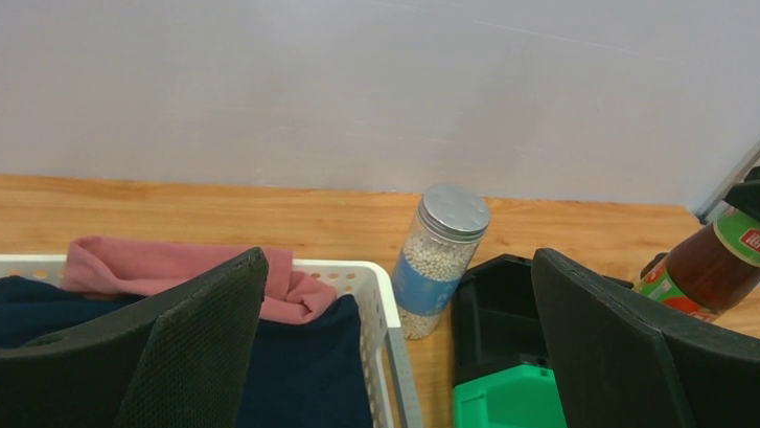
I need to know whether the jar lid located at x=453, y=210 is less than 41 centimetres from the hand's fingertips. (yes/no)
yes
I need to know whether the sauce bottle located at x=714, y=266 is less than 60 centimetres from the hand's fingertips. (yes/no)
yes
